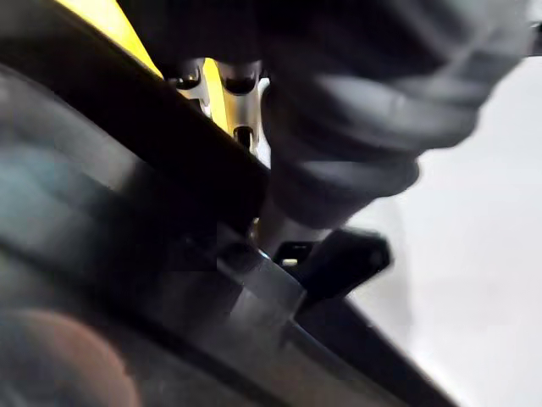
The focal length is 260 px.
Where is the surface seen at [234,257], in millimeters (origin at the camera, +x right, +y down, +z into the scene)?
(-25, 26, 141)

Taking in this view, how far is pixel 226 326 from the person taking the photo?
0.443 feet

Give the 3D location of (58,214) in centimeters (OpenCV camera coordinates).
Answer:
(-10.6, 0.2, 12.3)

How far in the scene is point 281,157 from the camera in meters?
0.067

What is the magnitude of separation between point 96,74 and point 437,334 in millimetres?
584

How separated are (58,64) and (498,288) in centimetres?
68.2

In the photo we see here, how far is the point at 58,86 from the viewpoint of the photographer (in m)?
0.125

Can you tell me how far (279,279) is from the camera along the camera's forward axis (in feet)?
0.456

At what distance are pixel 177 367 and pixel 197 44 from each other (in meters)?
0.136

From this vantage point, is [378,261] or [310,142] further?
[378,261]

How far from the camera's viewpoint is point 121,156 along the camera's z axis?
13.8cm

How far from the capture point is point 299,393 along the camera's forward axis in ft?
0.466

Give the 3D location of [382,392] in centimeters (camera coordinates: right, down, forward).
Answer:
(6.3, 11.1, 15.6)

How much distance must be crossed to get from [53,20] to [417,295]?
590 mm

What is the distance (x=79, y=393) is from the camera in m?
0.101

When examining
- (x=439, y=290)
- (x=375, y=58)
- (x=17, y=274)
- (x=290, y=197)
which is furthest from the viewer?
(x=439, y=290)

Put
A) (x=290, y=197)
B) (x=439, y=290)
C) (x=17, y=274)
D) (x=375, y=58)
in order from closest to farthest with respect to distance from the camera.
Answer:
1. (x=375, y=58)
2. (x=290, y=197)
3. (x=17, y=274)
4. (x=439, y=290)

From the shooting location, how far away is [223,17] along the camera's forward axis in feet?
0.213

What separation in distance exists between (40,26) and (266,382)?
0.200 metres

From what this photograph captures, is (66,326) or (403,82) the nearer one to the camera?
(403,82)

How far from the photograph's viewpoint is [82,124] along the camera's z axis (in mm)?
135

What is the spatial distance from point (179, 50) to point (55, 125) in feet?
0.307
